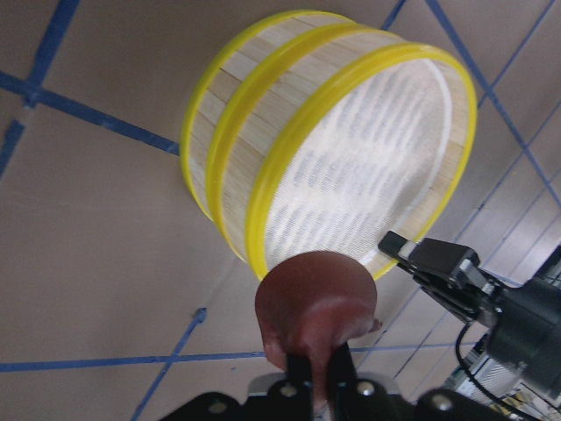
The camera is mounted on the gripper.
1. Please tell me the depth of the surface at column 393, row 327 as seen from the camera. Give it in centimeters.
82.7 centimeters.
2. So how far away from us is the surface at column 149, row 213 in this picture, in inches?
14.0 inches.
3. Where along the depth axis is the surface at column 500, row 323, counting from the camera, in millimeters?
308 millimeters.
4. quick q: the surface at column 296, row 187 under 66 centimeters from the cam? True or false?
True.
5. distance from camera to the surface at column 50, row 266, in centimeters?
32.8 centimeters.
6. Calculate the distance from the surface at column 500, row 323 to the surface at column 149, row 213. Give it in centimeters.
29.8 centimeters.
